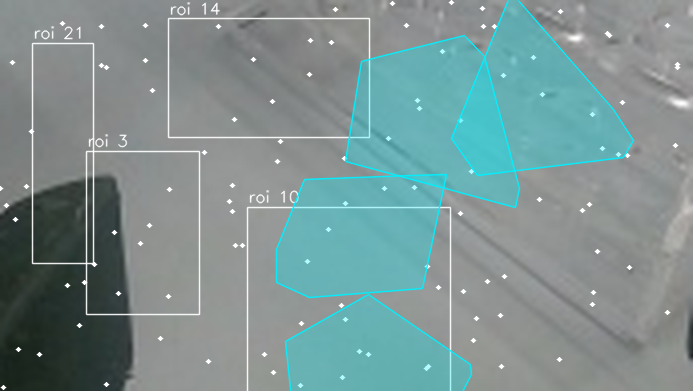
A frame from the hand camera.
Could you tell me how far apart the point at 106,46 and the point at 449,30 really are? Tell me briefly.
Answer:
It comes to 124 mm.
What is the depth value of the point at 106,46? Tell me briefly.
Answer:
Estimated at 268 mm.
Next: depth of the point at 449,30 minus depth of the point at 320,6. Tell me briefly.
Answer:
Close to -39 mm.
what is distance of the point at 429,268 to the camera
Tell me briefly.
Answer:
I'd estimate 209 mm.
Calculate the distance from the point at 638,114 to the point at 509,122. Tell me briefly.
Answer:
Looks like 30 mm.
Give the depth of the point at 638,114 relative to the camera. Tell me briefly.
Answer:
Depth: 175 mm.
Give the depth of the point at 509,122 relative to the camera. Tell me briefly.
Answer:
Maybe 195 mm.
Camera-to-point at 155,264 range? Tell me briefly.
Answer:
214 mm, roughly.
